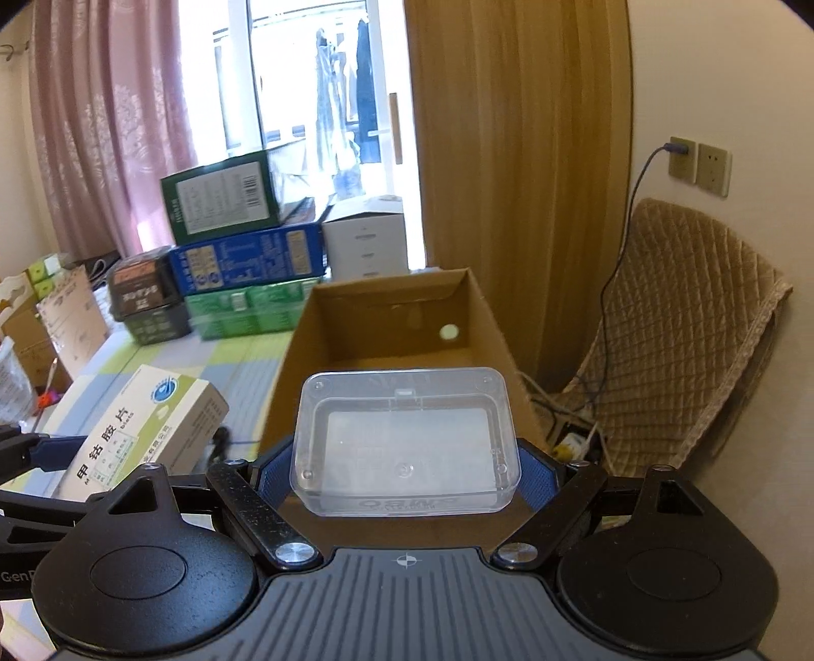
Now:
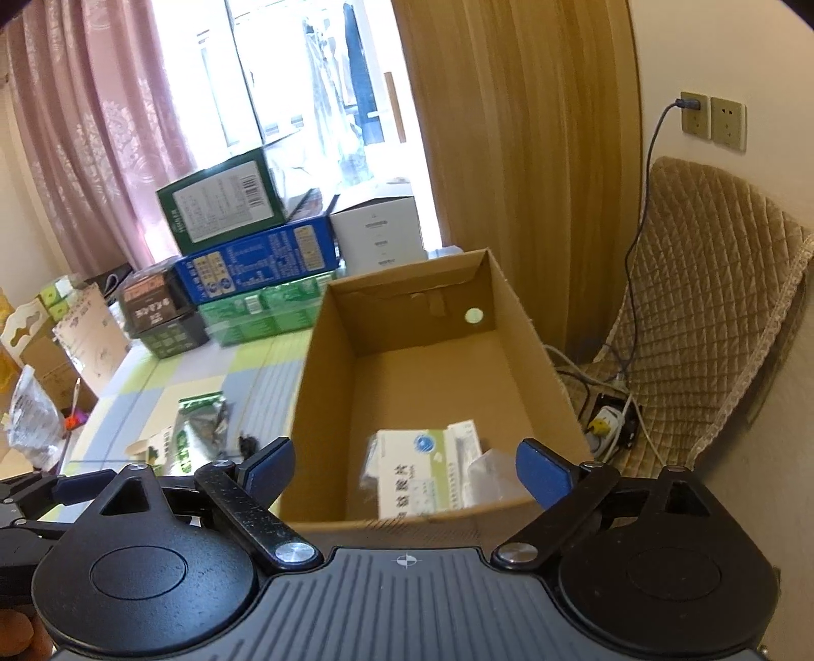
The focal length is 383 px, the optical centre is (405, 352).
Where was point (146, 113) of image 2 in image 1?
[155, 103]
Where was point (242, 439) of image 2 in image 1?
[215, 428]
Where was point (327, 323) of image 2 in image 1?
[309, 325]
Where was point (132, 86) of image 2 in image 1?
[146, 74]
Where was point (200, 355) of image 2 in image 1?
[180, 345]
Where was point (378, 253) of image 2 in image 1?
[363, 265]
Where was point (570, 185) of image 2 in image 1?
[554, 219]
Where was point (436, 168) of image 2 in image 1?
[427, 190]
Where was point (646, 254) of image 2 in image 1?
[622, 290]
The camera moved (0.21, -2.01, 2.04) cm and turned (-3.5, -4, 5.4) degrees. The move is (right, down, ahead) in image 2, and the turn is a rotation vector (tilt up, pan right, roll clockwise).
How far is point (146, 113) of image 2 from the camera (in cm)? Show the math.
In image 1: (155, 103)
Lens distortion: too large to triangulate
Estimated depth: about 107.3 cm
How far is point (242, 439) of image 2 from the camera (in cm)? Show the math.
In image 1: (215, 428)
Lens distortion: too large to triangulate
Estimated depth: about 45.9 cm
